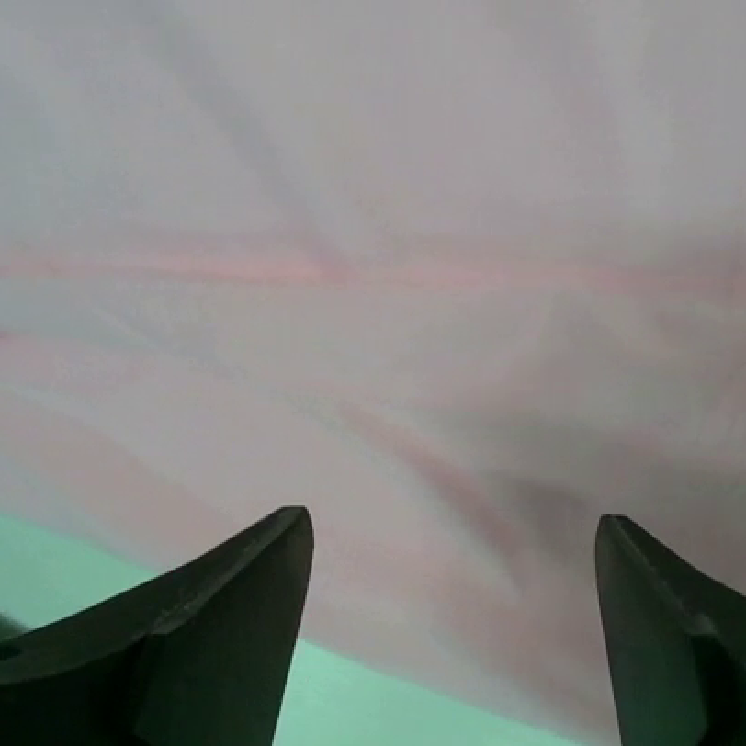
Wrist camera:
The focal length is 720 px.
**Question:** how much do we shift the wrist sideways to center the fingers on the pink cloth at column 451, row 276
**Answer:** left 0.1 in

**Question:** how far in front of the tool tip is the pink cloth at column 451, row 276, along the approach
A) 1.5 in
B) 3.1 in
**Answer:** B

